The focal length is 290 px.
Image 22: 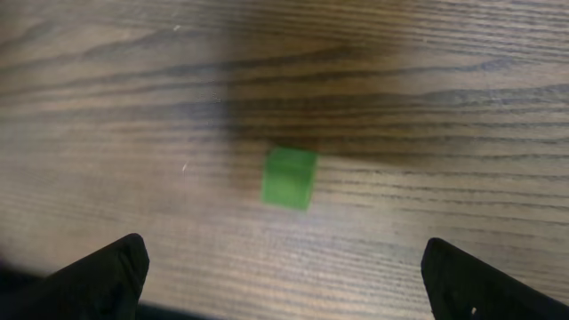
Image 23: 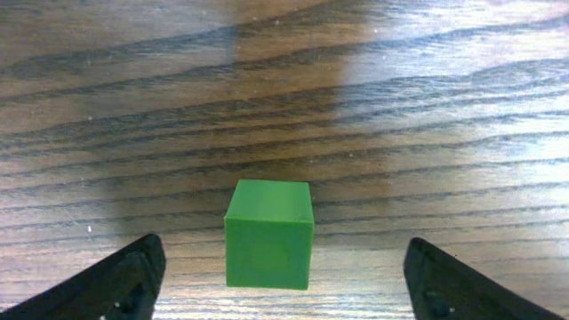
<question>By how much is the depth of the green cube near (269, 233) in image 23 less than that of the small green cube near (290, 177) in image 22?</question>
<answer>6.6 centimeters.</answer>
